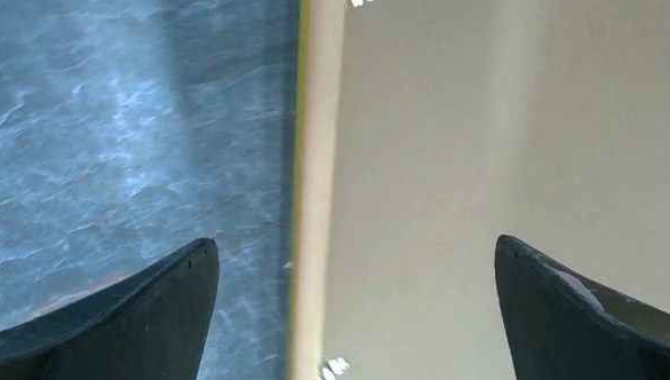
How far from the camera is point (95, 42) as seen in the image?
0.204 meters

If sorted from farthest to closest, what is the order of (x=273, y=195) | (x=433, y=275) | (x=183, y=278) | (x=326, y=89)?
(x=433, y=275), (x=273, y=195), (x=326, y=89), (x=183, y=278)

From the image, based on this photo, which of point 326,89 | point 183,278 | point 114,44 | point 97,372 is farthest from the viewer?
point 326,89

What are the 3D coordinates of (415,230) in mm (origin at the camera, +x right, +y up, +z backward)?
(46, -23, -279)

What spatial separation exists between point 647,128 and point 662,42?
0.051m

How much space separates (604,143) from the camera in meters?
0.284

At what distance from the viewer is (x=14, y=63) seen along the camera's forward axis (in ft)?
0.660

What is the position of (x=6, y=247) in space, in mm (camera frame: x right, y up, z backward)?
(-150, -26, -233)

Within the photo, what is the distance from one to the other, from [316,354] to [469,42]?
19.8 centimetres

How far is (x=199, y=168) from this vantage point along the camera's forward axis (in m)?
0.237

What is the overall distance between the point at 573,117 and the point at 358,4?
5.56 inches

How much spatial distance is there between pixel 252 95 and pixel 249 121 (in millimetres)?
13

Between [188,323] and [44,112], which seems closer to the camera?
[188,323]

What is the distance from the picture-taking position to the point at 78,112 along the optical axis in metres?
0.214

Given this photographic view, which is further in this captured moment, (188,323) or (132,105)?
(132,105)

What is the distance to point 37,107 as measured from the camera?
8.27 inches

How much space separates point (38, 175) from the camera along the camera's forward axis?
222mm

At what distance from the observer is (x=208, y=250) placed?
0.140 m

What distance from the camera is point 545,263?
0.114 meters

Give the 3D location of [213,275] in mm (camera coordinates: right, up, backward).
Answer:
(-35, -25, -146)

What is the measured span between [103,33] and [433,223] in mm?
187

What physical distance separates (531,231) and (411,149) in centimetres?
10.4

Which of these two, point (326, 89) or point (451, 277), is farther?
point (451, 277)
